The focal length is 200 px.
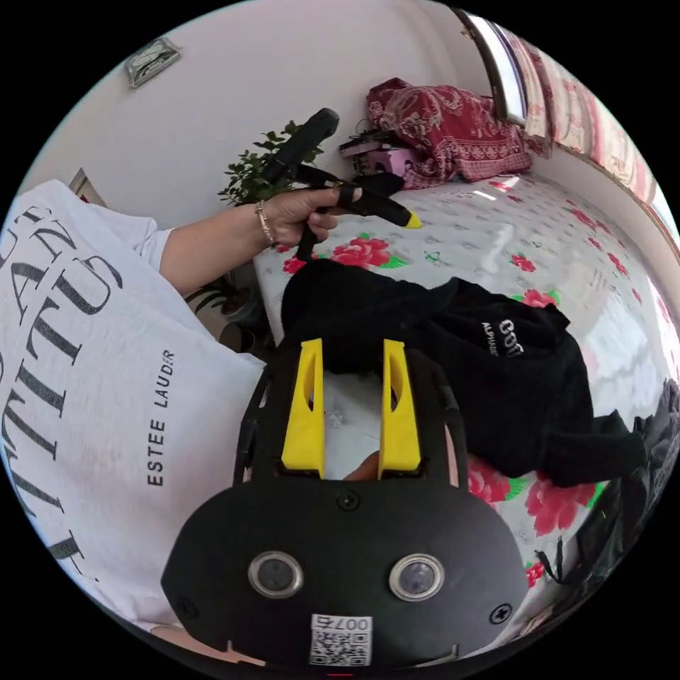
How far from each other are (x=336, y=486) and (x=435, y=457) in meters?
0.035

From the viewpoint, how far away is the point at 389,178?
0.656 m

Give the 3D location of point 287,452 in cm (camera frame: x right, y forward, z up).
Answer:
(-1.9, 6.3, -3.7)

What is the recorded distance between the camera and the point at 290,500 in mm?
44

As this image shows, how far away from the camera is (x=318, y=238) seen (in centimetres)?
25.1

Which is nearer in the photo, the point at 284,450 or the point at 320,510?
the point at 320,510

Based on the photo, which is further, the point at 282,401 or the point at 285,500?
the point at 282,401

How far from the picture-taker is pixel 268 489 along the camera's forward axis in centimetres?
4.6

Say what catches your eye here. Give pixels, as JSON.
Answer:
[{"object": "black hoodie", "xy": [453, 354]}]

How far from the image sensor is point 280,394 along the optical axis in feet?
0.272

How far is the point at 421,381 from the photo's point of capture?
8.6cm

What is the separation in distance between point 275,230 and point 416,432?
0.286m

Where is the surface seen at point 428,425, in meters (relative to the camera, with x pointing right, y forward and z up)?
(0.033, 0.069, -0.029)

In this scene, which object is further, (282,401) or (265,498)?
(282,401)

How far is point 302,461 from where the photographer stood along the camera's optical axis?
60 mm

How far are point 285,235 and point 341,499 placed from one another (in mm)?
292

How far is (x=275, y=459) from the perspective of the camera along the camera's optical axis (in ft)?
0.199

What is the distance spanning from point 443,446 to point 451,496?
0.067 ft
